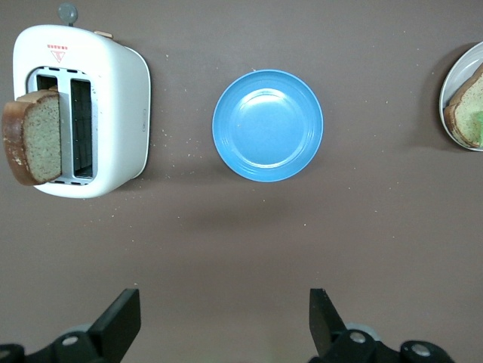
To line the gripper up with the toaster, it should move 0.161 meters left and 0.136 meters up.
The horizontal offset in the image from the tool tip to the blue plate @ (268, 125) is 0.054 meters right.
The range from the camera to the toaster is 0.384 meters.
